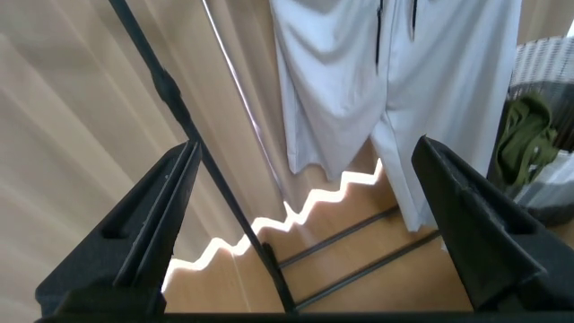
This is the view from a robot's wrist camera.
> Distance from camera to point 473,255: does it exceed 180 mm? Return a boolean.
false
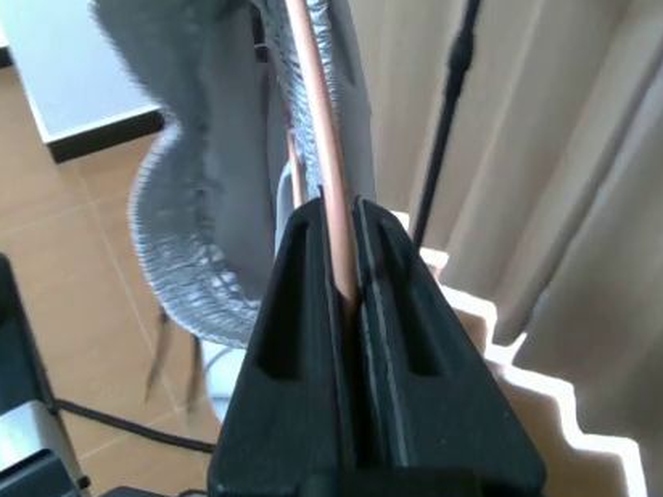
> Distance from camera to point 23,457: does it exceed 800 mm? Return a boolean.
false
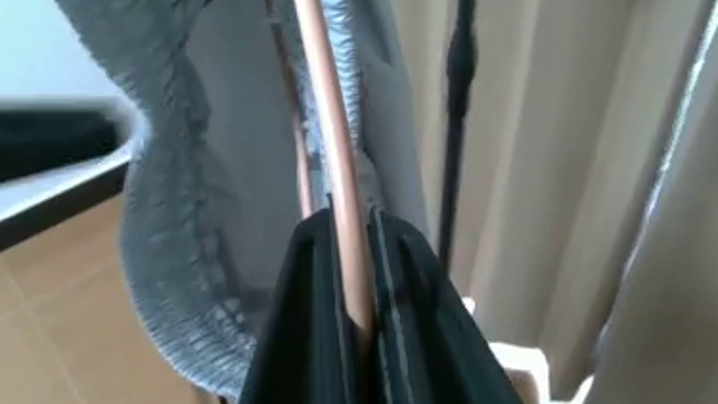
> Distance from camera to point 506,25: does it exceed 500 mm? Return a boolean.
true
